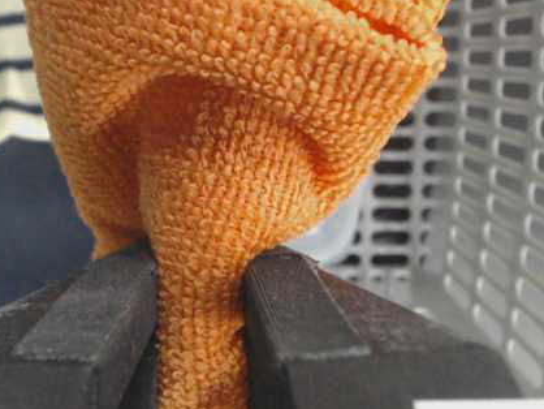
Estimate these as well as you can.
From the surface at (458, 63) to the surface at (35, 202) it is 24 centimeters.
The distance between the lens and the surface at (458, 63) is 46 centimeters.
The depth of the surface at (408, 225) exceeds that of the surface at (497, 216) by 7 centimeters.
